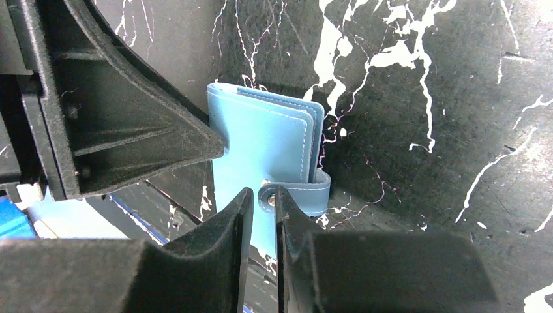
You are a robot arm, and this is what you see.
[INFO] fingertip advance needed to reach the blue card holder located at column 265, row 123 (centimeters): 3
